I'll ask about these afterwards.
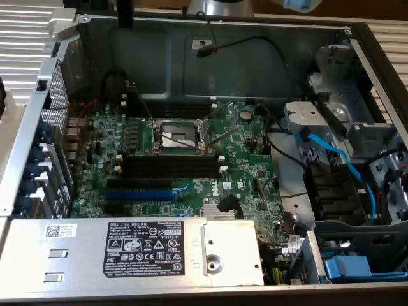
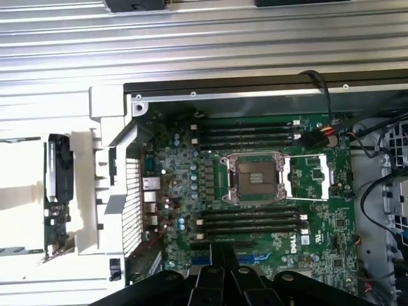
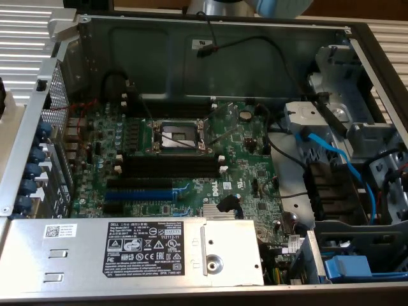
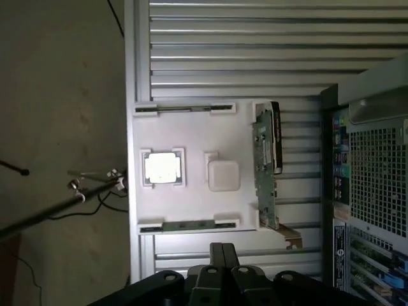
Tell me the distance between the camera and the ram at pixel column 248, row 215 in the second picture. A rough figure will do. Approx. 370 mm
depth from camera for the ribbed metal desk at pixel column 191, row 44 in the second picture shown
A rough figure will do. Approx. 405 mm
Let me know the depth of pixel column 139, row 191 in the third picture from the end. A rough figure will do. Approx. 336 mm
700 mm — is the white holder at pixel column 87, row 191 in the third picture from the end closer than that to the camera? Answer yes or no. Yes
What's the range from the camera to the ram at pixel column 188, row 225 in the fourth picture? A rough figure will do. Approx. 362 mm
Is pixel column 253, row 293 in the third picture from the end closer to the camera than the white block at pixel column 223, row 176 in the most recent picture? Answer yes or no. Yes
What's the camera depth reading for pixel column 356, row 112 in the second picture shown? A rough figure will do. Approx. 360 mm
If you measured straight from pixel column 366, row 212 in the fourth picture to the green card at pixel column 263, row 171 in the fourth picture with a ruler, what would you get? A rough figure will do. Approx. 132 mm
